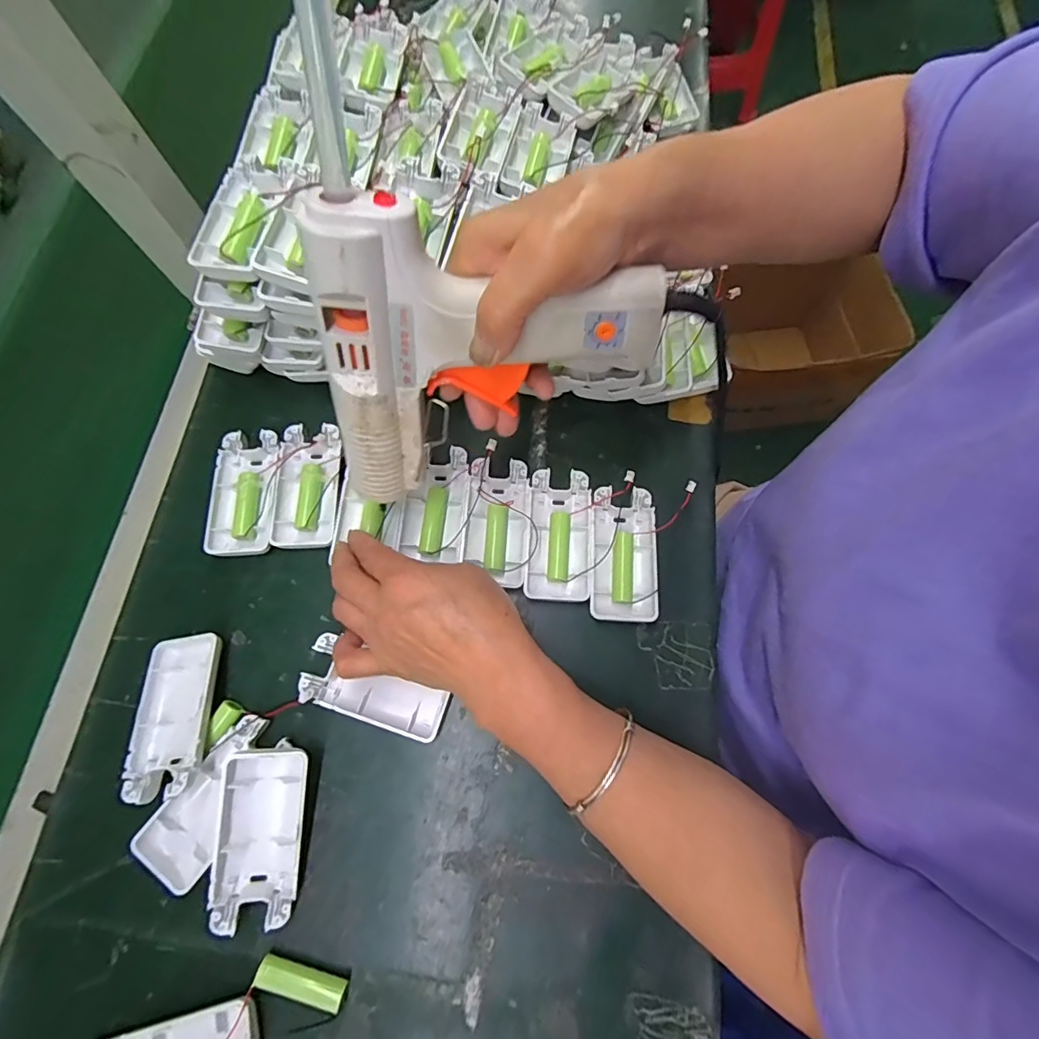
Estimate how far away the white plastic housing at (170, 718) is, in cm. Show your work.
Edge pixels: (188, 636), (147, 805)
Real span ≈ 10.9 cm
Apparent span = √((188 - 147)² + (805 - 636)²) = 174 px
Focal length ≈ 510 px
Distance = focal length · real span / apparent span = 510 · 10.9 / 174 = 31.9 cm
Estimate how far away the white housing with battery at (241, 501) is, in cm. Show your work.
Edge pixels: (261, 430), (244, 556)
Real span ≈ 9.2 cm
Apparent span = √((261 - 244)² + (556 - 430)²) = 127 px
Distance = focal length · real span / apparent span = 510 · 9.2 / 127 = 36.9 cm
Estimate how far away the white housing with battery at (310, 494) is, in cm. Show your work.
Edge pixels: (323, 424), (309, 549)
Real span ≈ 9.3 cm
Apparent span = √((323 - 309)² + (549 - 424)²) = 126 px
Distance = focal length · real span / apparent span = 510 · 9.3 / 126 = 37.6 cm
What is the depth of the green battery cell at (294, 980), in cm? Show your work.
Edge pixels: (256, 969), (345, 998)
Real span ≈ 5.1 cm
Apparent span = √((345 - 256)² + (998 - 969)²) = 94 px
Distance = focal length · real span / apparent span = 510 · 5.1 / 94 = 27.7 cm
